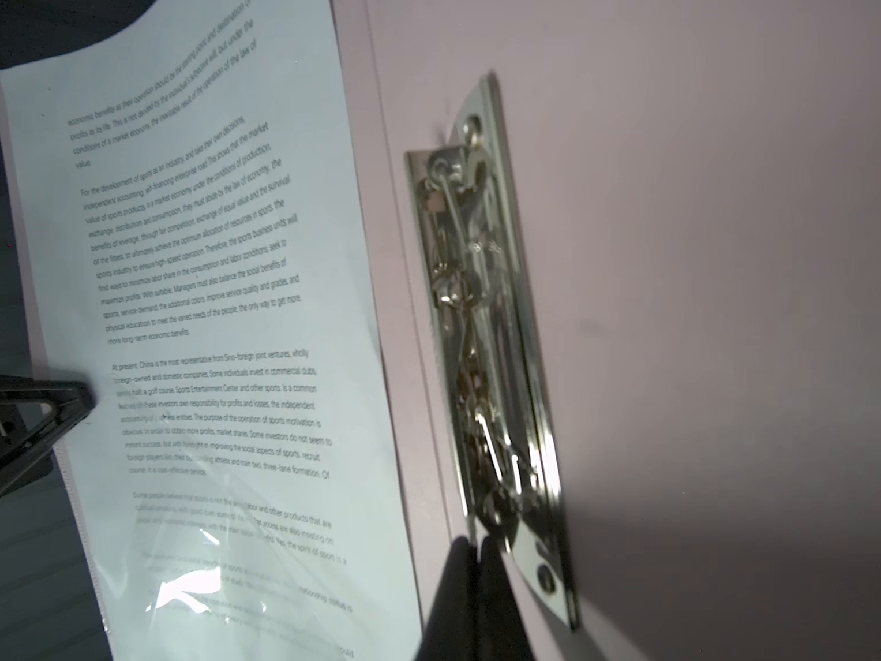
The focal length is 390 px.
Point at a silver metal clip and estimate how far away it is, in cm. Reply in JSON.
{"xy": [460, 176], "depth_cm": 9.0}
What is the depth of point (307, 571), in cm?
16.0
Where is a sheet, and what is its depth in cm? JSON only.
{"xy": [202, 301], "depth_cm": 16.7}
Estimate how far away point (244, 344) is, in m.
0.159
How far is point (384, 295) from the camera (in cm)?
12.5
